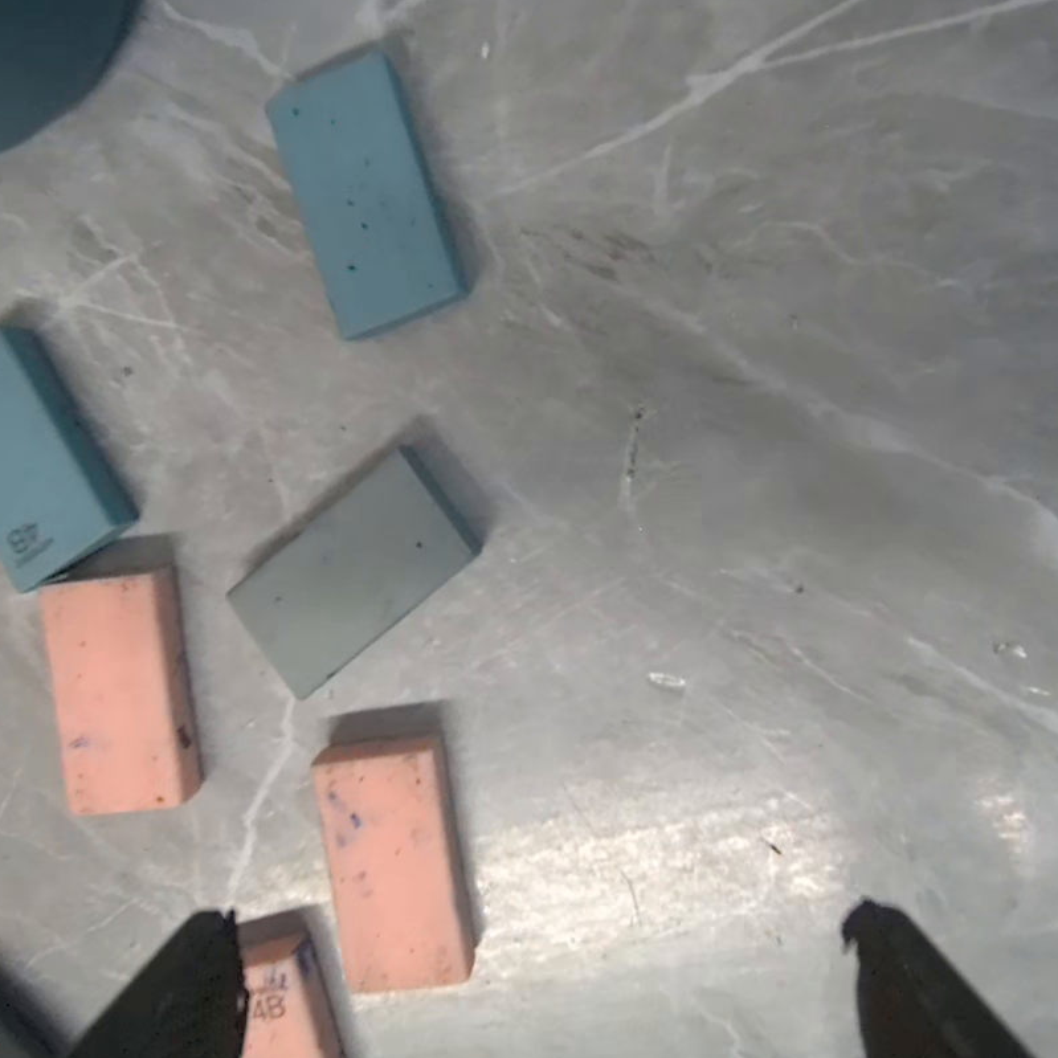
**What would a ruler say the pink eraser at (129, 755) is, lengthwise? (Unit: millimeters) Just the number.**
44

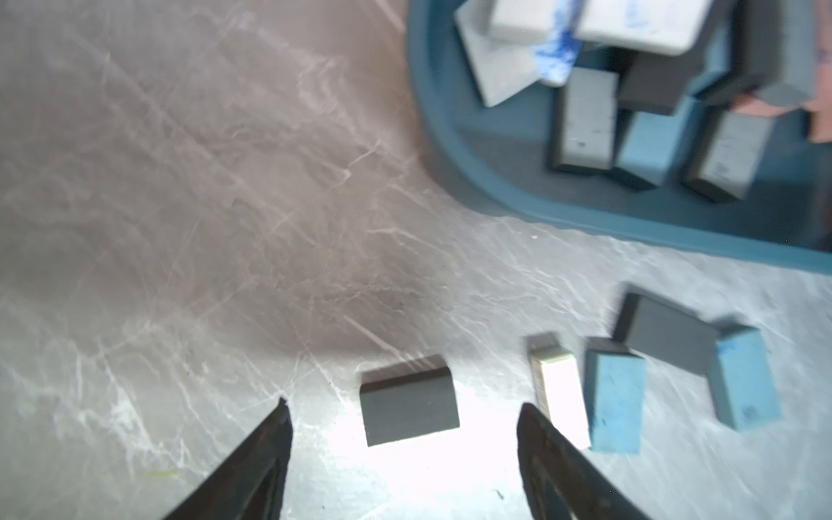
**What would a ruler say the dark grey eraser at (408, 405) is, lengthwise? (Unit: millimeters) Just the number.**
45

